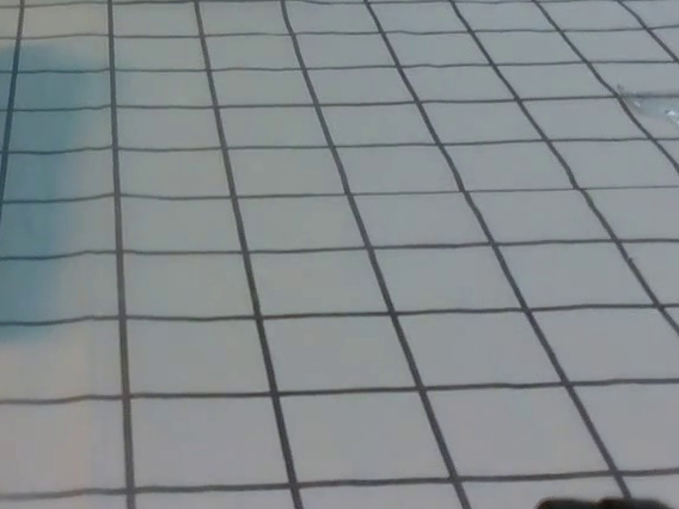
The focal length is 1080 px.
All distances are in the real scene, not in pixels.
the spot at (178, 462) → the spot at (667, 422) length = 0.16 m
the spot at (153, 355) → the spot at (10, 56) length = 0.25 m
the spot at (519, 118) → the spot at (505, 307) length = 0.15 m
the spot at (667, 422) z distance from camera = 0.36 m
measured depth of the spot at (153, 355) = 0.37 m
